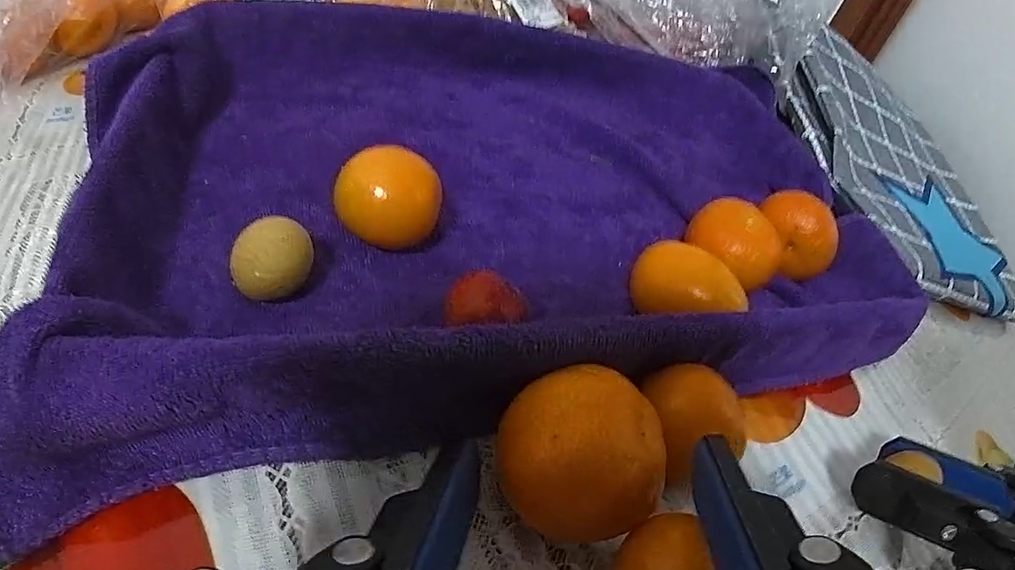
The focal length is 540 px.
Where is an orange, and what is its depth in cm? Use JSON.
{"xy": [578, 446], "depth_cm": 11.2}
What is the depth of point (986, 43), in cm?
45.4
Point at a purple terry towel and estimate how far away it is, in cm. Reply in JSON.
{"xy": [139, 376], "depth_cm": 7.9}
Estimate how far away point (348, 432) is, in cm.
11.5
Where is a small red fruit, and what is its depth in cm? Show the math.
Position in the image: (480, 297)
Edges: (445, 299), (521, 294)
Size in the image = sqrt((521 - 445)^2 + (299 - 294)^2) = 76 px
Physical size ≈ 2.0 cm
Depth = focal length * physical size / size in the image = 540 * 2.0 / 76 = 14.2 cm
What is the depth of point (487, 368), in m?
0.12
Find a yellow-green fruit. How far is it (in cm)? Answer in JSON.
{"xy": [271, 257], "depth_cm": 12.5}
